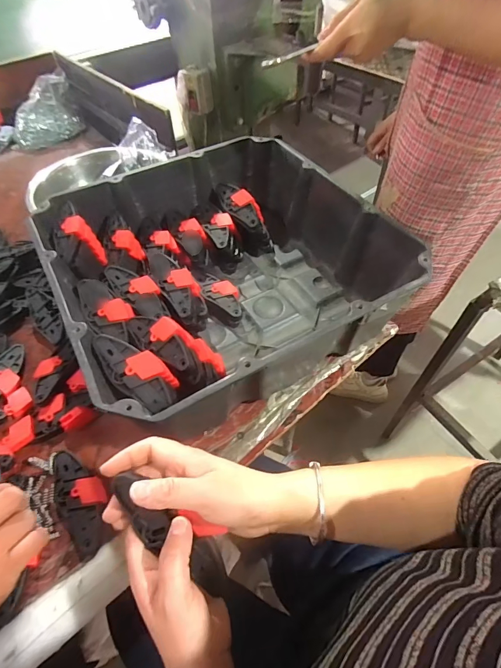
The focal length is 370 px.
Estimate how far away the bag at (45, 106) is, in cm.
95.9
